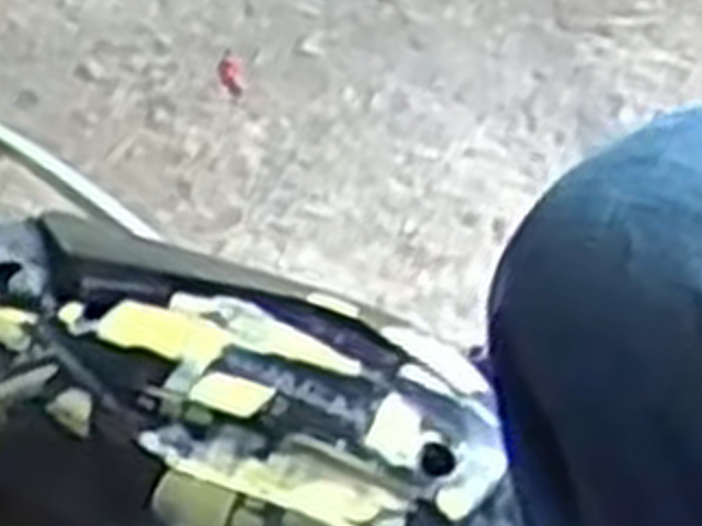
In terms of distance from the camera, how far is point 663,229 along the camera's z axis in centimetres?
43.5

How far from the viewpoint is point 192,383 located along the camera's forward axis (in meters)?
0.730

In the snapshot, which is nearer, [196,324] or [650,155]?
[650,155]

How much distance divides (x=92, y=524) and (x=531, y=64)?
0.521 m

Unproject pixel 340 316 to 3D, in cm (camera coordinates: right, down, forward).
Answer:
(-0.5, 2.3, 74.9)

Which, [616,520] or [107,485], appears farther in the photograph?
[107,485]

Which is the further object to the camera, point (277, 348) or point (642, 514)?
point (277, 348)

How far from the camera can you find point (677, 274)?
0.430 meters

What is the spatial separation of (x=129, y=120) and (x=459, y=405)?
1.387ft

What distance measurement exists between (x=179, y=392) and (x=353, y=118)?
393 millimetres

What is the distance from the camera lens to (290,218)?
40.76 inches

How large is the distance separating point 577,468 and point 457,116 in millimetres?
661

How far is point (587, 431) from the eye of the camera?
1.498ft

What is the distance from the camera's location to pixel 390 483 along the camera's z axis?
0.674 m

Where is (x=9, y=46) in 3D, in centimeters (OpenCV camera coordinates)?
(-21.6, -13.7, 111.5)

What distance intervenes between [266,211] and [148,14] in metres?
0.179

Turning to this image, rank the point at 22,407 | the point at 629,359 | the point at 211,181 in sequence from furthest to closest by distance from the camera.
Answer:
the point at 211,181
the point at 22,407
the point at 629,359

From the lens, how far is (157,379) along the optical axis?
29.21 inches

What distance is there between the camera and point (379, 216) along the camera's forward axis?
3.430 feet

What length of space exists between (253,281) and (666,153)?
360 mm

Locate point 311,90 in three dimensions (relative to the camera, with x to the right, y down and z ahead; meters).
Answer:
(-0.024, -0.108, 1.090)

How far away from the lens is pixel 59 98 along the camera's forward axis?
1079 millimetres

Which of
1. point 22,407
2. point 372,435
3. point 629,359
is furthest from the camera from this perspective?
point 22,407
